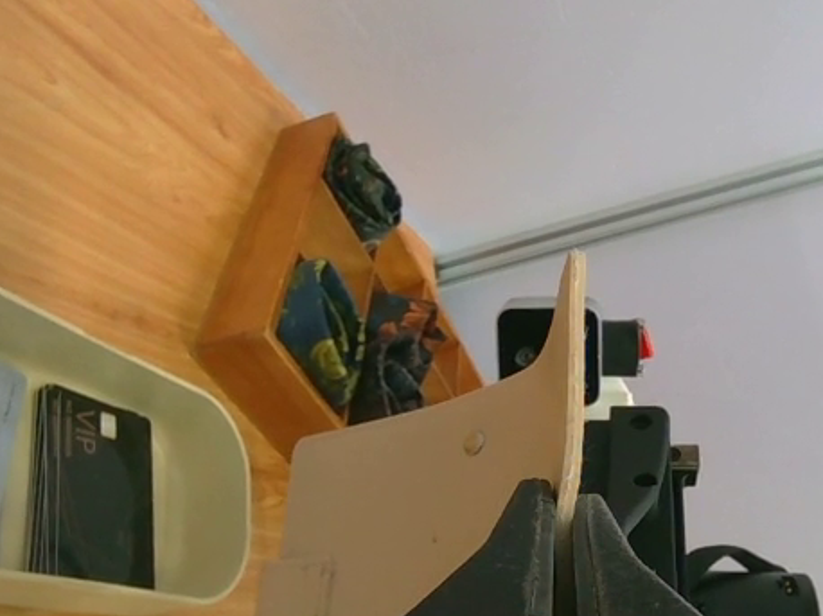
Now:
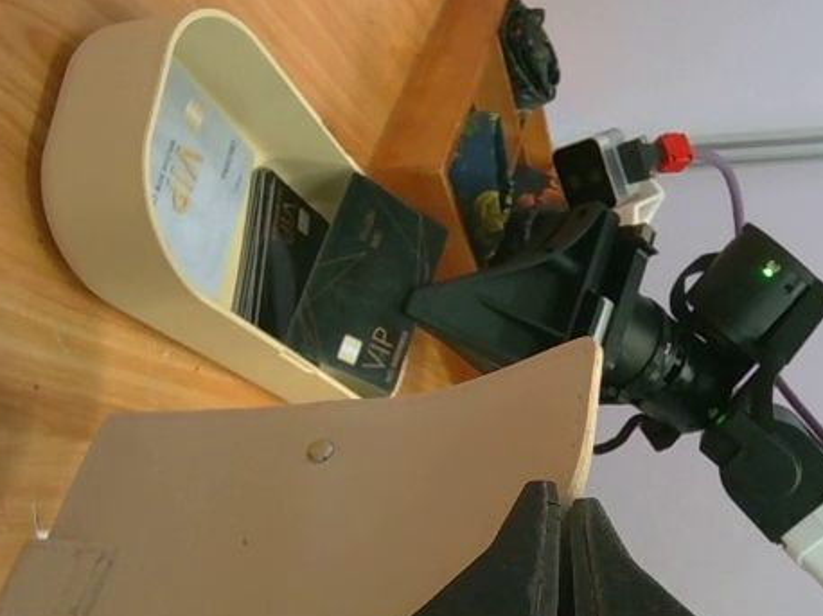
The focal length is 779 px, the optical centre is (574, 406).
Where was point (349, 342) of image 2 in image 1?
[165, 542]
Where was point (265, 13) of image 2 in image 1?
[31, 228]
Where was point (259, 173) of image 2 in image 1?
[39, 392]
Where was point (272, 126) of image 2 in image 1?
[39, 344]
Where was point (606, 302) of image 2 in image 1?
hidden
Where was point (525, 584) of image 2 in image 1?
on the gripper
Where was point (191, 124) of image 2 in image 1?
out of view
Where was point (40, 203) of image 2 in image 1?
out of view
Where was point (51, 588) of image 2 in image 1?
out of view
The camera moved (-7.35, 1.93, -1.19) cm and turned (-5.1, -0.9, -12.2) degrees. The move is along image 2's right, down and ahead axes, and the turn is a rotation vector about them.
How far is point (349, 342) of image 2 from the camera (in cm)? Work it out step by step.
Same point in image 1: (165, 542)
Lens distortion: small
Without the rotation = (165, 542) rotated by (5.1, 0.9, 12.2) degrees = (171, 385)
Disparity in x = 171 - 349 = -178 px
Pixels from centre = 171 - 574 = -403 px
Depth = (focal length * move right - pixels from centre * move ahead) / disparity = (779 * (-7.35) - (-403) * (-1.19)) / (-178) = (-5725.65 - 479.57) / (-178) = -6205.22 / (-178) = 34.9 cm
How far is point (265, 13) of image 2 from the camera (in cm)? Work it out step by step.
Same point in image 1: (31, 228)
Lens distortion: too large to triangulate
Depth by eye ~ 35.3 cm
